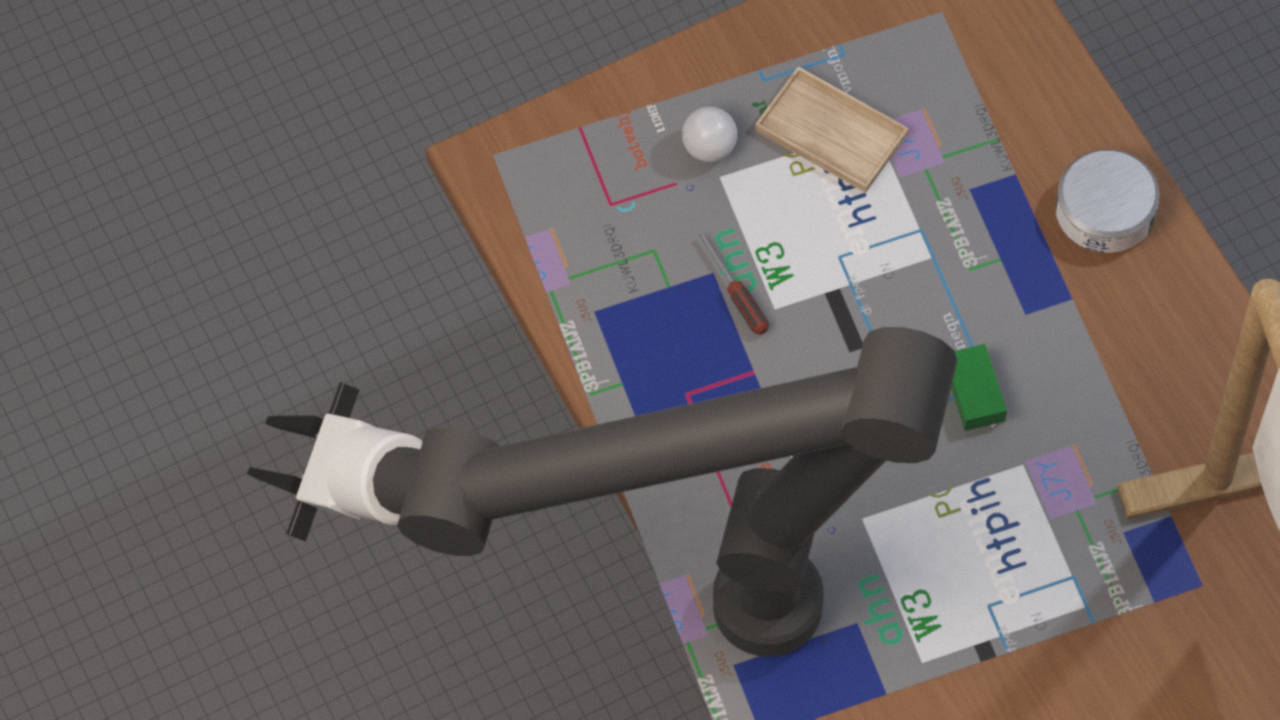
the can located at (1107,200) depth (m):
3.29
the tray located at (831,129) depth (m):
3.36
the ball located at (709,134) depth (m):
3.32
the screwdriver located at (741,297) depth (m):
3.28
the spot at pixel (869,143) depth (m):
3.36
